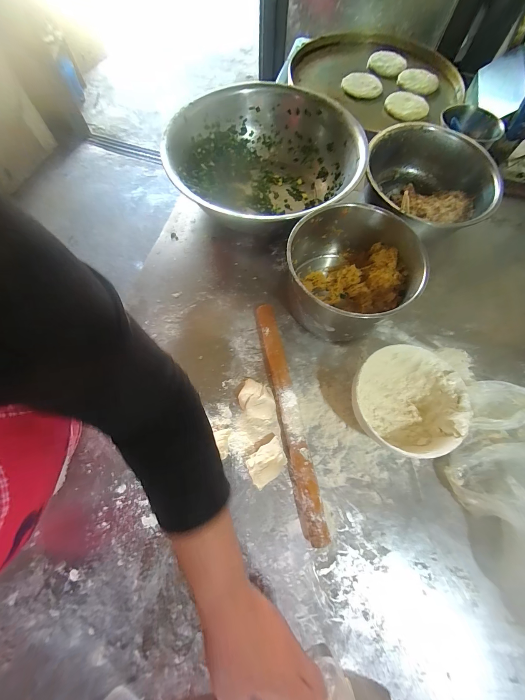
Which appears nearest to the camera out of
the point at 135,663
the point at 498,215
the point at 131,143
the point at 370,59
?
the point at 135,663

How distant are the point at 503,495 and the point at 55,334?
0.563 metres

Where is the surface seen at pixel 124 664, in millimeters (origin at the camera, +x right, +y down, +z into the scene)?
(-167, 382, 337)

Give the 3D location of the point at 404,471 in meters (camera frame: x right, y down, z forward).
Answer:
(0.219, 0.187, 0.427)

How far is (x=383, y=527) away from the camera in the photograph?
399mm

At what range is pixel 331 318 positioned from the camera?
1.443 ft

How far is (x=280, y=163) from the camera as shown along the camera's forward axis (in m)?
0.672

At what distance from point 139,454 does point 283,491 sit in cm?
23.1

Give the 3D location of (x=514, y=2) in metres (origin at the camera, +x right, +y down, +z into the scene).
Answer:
(0.794, -1.096, 0.874)

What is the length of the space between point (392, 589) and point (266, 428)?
0.872 ft

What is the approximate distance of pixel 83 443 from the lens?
16.60 inches

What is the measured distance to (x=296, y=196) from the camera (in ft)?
2.049

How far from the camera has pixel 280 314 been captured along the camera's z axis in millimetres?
523

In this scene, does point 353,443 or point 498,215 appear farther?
point 498,215

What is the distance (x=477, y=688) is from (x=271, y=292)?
0.612 m

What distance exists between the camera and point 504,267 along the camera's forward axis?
595mm

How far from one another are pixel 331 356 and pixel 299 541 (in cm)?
28.6

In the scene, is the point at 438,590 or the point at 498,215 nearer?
the point at 438,590

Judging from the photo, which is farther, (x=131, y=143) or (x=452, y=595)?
(x=131, y=143)

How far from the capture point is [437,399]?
0.425m

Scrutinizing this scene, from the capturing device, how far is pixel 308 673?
260 millimetres

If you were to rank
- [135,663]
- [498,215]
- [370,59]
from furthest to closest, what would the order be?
[370,59] > [498,215] > [135,663]

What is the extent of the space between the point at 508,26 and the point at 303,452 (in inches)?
60.31
